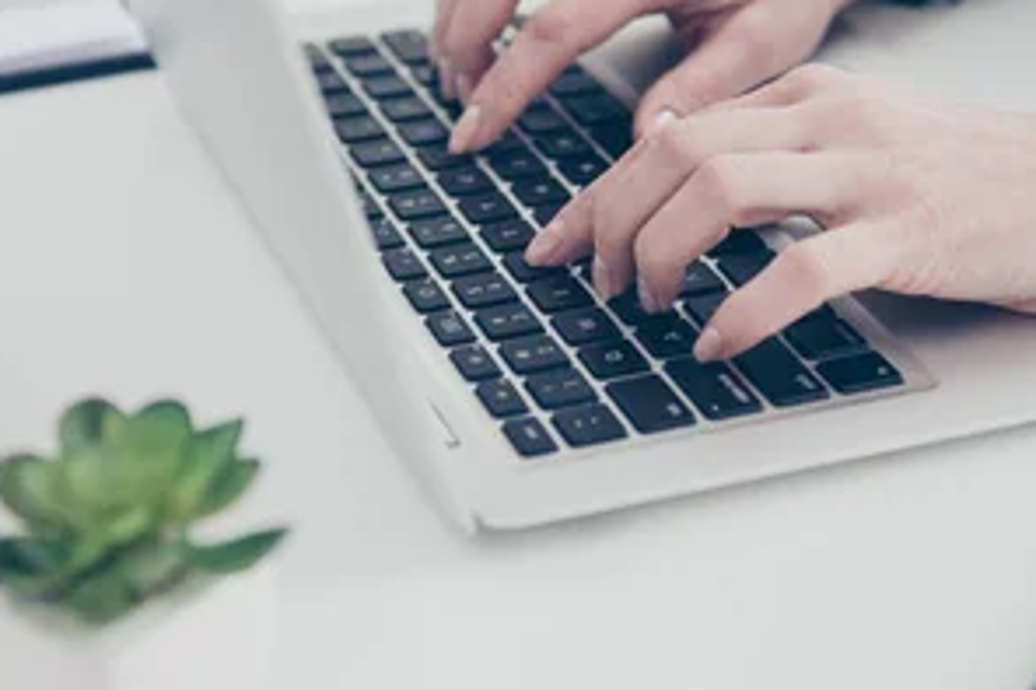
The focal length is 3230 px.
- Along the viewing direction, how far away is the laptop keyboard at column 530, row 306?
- 0.899 meters
